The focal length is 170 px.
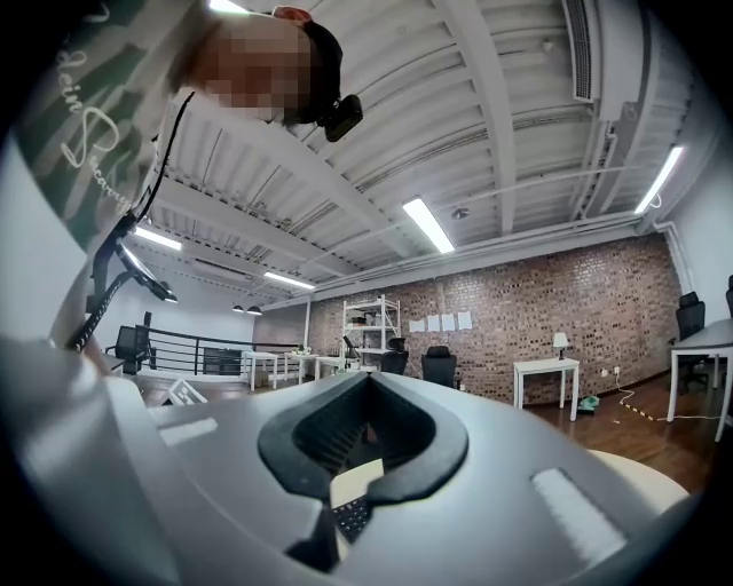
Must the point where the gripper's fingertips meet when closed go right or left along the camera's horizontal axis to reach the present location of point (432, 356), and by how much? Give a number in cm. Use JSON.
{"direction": "right", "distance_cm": 90.5}

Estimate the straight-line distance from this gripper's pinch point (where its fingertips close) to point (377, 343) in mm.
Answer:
3597

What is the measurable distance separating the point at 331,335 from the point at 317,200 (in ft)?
11.053

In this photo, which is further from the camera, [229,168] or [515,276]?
[515,276]

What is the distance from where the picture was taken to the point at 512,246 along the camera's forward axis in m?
2.211

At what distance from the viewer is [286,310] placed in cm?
521.7

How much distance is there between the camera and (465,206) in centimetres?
212.9

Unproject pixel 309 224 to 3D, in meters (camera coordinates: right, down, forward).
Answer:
(-1.007, -1.039, 2.653)

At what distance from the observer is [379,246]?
10.904 feet

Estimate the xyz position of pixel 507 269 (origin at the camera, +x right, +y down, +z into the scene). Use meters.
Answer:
(2.262, -0.306, 2.412)

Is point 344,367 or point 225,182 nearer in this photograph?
point 225,182

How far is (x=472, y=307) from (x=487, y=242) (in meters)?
1.093

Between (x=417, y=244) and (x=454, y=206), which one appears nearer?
(x=454, y=206)

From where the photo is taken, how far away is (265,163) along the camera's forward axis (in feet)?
4.892

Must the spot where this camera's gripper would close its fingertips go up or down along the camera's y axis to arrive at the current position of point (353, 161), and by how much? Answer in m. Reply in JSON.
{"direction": "up", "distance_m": 1.397}

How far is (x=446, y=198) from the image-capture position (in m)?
2.055

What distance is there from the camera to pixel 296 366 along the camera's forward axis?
4.470 metres

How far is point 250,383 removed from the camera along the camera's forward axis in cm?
319.7

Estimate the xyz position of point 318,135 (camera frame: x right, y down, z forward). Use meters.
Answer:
(-0.493, -1.442, 1.278)

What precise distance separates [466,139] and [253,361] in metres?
4.792

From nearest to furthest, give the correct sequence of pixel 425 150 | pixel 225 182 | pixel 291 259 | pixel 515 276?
pixel 425 150 < pixel 225 182 < pixel 515 276 < pixel 291 259

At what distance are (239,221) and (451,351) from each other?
13.071 ft

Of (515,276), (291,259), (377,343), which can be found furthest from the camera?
(291,259)

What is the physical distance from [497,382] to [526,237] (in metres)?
2.248

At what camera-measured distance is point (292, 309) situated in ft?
16.877

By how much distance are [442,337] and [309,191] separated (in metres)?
3.051

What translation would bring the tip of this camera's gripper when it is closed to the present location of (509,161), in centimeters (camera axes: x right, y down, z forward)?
(128.1, -122.0, 101.3)
